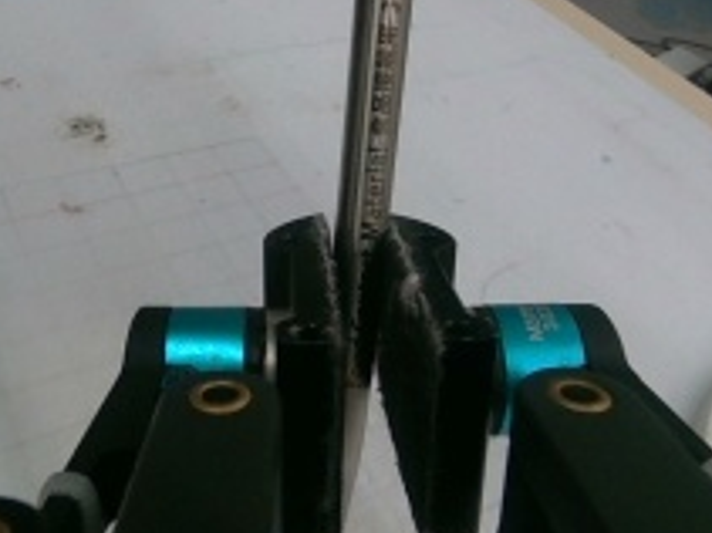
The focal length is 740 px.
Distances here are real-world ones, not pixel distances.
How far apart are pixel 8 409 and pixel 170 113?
176mm

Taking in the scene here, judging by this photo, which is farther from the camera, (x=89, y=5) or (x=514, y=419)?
(x=89, y=5)

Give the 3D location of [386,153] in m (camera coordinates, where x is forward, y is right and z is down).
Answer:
(0.094, 0.004, -0.014)

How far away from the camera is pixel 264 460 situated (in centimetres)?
6.1

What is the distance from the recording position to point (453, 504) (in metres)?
0.086

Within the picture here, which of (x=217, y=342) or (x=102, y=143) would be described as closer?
(x=217, y=342)

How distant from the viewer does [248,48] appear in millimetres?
406

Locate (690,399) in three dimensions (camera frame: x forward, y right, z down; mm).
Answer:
(291, 124, 50)

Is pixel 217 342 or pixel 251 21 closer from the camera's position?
pixel 217 342

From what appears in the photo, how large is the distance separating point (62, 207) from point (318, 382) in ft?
0.790

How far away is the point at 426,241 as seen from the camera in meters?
0.104

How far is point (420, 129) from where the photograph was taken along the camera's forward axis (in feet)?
1.255

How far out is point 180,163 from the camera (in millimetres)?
324

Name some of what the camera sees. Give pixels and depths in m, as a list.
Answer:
- thin metal shaft (379,21): 0.088 m

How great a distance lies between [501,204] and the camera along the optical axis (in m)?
0.352

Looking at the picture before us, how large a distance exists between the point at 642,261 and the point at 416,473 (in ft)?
0.933

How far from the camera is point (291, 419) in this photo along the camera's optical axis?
8.1cm

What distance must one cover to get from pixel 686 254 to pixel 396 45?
30.3 cm
